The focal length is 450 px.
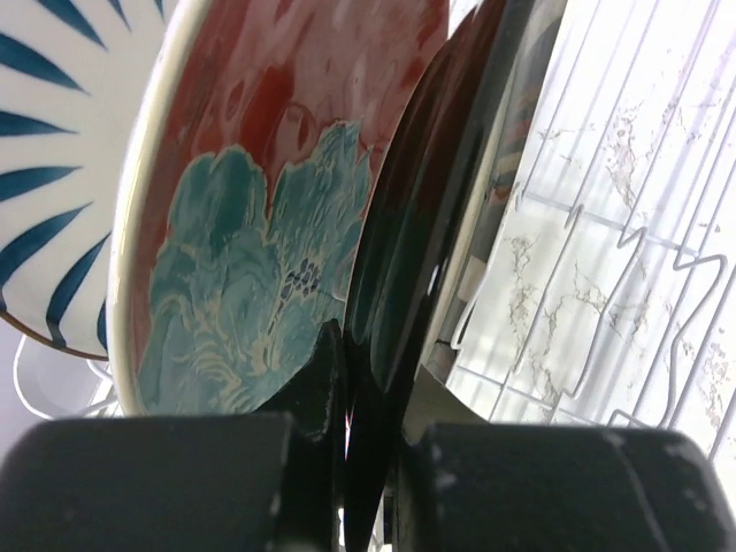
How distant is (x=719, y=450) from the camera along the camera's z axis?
26.3cm

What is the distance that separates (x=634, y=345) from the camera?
0.272 meters

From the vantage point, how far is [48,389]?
317 millimetres

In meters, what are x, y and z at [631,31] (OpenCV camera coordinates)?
(0.162, -0.155, 0.281)

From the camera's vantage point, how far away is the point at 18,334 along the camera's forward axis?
0.901 feet

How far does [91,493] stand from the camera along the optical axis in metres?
0.031

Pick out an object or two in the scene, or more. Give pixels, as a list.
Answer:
- black-rimmed plate (403, 276)

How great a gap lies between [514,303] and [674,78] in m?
0.170

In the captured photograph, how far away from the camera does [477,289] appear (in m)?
0.272

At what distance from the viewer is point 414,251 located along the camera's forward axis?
82mm

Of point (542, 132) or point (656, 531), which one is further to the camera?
point (542, 132)

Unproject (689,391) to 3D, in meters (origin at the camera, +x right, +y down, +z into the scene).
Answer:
(0.189, 0.068, 0.267)

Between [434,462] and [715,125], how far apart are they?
332 mm

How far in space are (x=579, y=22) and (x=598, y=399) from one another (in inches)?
9.41

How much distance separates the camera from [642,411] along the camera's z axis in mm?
270

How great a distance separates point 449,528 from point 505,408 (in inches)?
10.67

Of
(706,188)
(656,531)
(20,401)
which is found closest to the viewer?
(656,531)

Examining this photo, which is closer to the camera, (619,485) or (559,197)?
(619,485)
